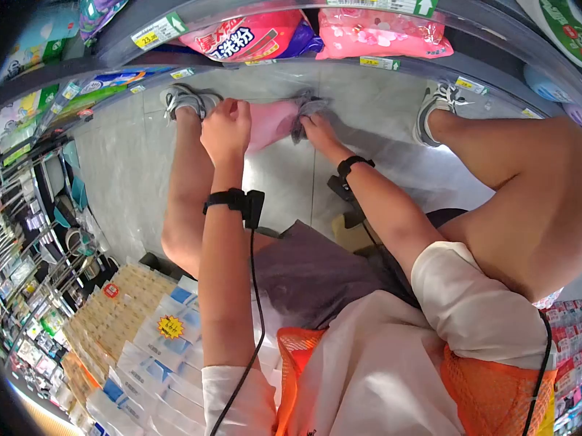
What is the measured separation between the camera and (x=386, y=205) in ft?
1.192

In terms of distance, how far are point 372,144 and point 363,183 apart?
24.2 centimetres

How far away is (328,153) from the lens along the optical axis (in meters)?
0.476

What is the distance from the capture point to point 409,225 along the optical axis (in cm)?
31.7

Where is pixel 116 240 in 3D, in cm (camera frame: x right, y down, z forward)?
(-140.4, 17.7, 137.4)

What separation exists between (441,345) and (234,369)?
0.257 meters

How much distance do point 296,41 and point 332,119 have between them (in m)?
0.269

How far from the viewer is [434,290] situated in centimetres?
22.0

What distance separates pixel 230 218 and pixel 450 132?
1.422 ft

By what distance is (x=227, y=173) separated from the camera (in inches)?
14.43

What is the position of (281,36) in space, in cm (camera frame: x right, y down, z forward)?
(-2.6, -35.1, 32.6)

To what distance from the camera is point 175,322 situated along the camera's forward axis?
75.6cm

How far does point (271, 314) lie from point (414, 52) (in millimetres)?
616

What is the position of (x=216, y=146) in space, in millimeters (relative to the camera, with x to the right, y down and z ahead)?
(-130, -123, 358)

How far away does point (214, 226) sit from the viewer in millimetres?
322

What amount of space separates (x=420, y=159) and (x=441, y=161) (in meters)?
0.072

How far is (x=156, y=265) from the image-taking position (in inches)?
41.75

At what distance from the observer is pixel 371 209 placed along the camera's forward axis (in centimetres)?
39.8
